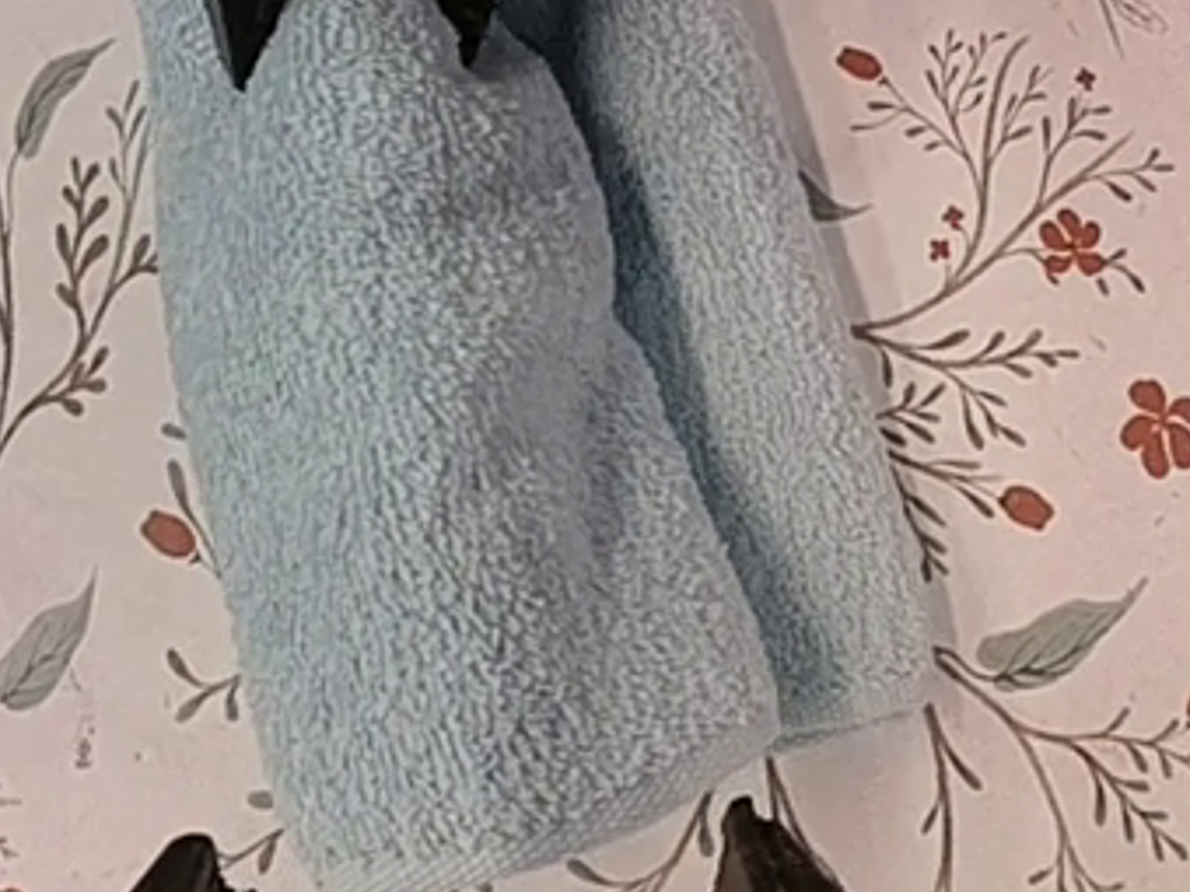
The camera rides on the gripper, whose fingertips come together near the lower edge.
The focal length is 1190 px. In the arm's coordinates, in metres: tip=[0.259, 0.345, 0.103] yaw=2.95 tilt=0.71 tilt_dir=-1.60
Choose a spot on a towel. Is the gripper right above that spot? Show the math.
Towel: pixel (491, 613)
Spot straight below the gripper: (518, 807)
Offset right in the image ≈ -0.002 m
Offset up in the image ≈ 0.023 m
Image right, in the arm's axes = (cos(yaw), sin(yaw)) = (cos(2.95), sin(2.95)) = (-0.982, 0.190)
Image up, in the arm's axes = (-sin(yaw), cos(yaw)) = (-0.190, -0.982)
Move = offset right × image right + offset up × image up = -0.002 × (-0.982, 0.190) + 0.023 × (-0.190, -0.982) = (-0.002, -0.023) m
Goal = tip + move = (0.259, 0.345) + (-0.002, -0.023) = (0.257, 0.322) m
Distance to move = √((-0.002)² + (-0.023)²) = 0.023 m
Lined up (within 0.02 m)? 0.023 ≥ 0.02, so no
